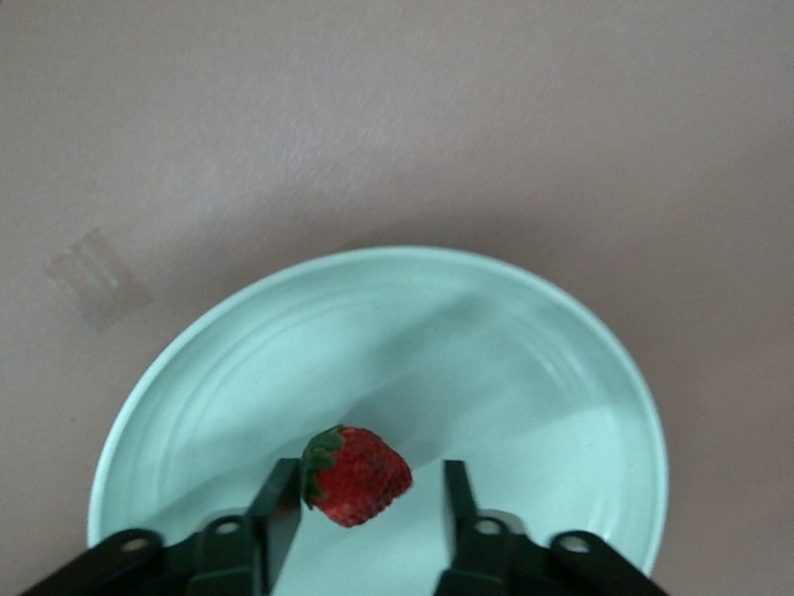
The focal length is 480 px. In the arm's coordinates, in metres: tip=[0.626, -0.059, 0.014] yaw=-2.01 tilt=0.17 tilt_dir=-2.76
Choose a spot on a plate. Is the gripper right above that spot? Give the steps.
Plate: at (450, 353)
Going straight down, the gripper lands at: (370, 485)
Error right in the image ≈ 0.031 m
Error up in the image ≈ 0.041 m
Image right, in the arm's axes = (cos(yaw), sin(yaw)) = (cos(-2.01), sin(-2.01)) = (-0.425, -0.905)
Image up, in the arm's axes = (-sin(yaw), cos(yaw)) = (0.905, -0.425)
Move = error right × image right + error up × image up = 0.031 × (-0.425, -0.905) + 0.041 × (0.905, -0.425) = (0.024, -0.045) m
New position = tip + move = (0.626, -0.059) + (0.024, -0.045) = (0.650, -0.104) m
Length of the move = √(0.024² + (-0.045)²) = 0.051 m
Lined up (within 0.02 m)? 0.051 ≥ 0.02, so no
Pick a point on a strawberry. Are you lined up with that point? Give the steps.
Strawberry: at (354, 474)
Going straight down, the gripper lands at: (370, 485)
Error right in the image ≈ -0.006 m
Error up in the image ≈ 0.010 m
Image right, in the arm's axes = (cos(yaw), sin(yaw)) = (cos(-2.01), sin(-2.01)) = (-0.425, -0.905)
Image up, in the arm's axes = (-sin(yaw), cos(yaw)) = (0.905, -0.425)
Move = error right × image right + error up × image up = -0.006 × (-0.425, -0.905) + 0.010 × (0.905, -0.425) = (0.012, 0.001) m
New position = tip + move = (0.626, -0.059) + (0.012, 0.001) = (0.638, -0.058) m
Length of the move = √(0.012² + 0.001²) = 0.012 m
Lined up (within 0.02 m)? 0.012 < 0.02, so yes
